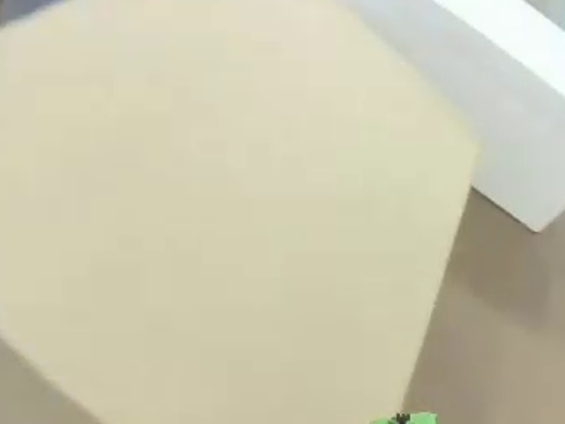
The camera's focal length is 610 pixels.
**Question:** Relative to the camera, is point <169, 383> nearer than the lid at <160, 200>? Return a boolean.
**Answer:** True

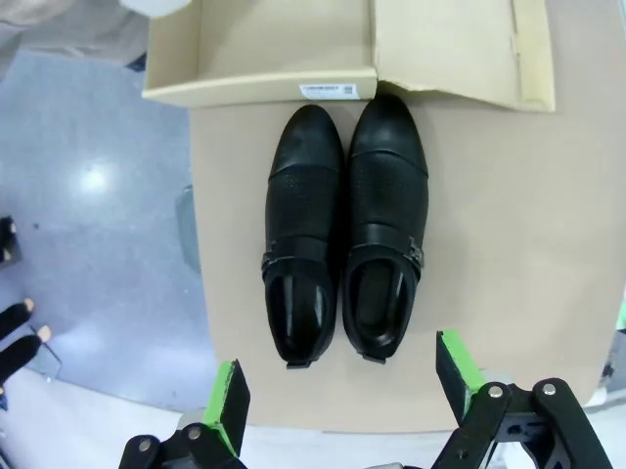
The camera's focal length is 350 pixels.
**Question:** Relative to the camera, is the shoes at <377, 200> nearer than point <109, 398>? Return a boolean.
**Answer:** True

